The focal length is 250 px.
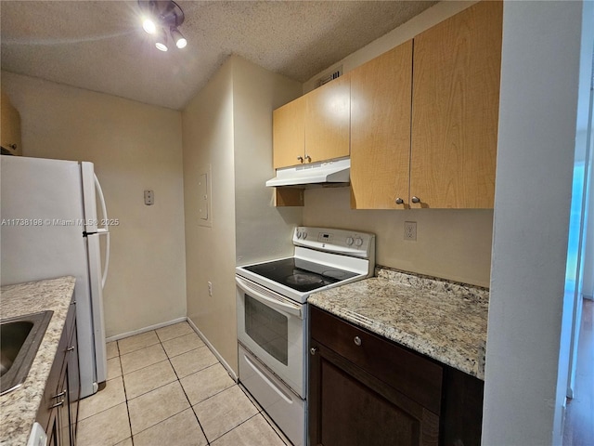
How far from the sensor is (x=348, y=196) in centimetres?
179

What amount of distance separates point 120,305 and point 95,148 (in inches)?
60.1

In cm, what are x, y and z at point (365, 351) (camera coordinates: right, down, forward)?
(28, 52, 100)

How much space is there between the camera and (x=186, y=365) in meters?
2.12

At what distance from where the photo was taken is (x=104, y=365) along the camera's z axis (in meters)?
1.83

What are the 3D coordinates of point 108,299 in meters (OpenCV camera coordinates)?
(-1.85, 0.75, 2.41)

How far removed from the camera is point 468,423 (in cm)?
75

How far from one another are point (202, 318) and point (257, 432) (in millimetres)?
1247

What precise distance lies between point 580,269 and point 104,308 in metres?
3.59

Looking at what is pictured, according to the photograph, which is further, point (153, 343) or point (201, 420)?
point (153, 343)

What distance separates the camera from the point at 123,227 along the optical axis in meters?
2.46

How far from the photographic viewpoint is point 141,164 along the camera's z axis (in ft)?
8.21

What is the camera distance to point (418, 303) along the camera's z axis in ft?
3.88

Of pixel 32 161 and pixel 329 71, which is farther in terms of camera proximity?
pixel 329 71

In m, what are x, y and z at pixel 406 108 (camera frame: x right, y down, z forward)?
(0.50, -0.53, 1.14)

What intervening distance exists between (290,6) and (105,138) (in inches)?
80.6

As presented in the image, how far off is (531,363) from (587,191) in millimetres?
1573

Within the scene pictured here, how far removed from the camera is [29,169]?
1464 millimetres

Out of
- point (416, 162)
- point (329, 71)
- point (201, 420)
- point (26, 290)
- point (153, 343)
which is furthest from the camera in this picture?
point (153, 343)

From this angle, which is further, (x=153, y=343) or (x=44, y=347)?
(x=153, y=343)

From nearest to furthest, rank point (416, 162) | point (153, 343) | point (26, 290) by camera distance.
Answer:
point (416, 162) < point (26, 290) < point (153, 343)

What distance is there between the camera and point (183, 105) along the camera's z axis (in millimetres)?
2572

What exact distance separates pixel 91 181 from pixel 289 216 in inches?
55.2
